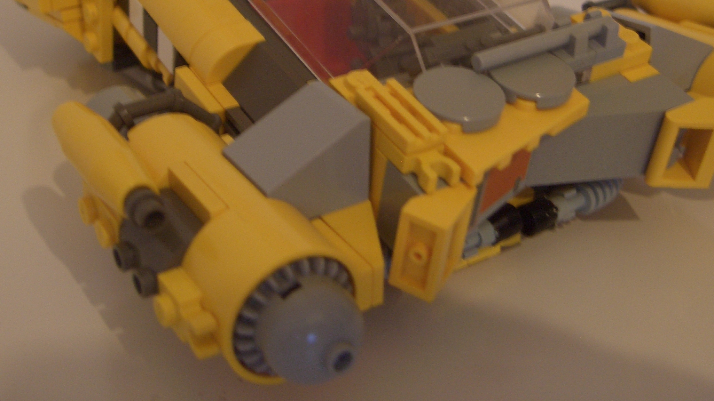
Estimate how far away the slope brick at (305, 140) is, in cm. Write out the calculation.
Edge pixels: (274, 107), (366, 200)
Real size ≈ 2.2 cm
Apparent size = √((366 − 274)² + (200 − 107)²) = 131 px
Focal length ≈ 1100 px
Distance = focal length × real size / apparent size = 1100 × 2.2 / 131 = 18.5 cm
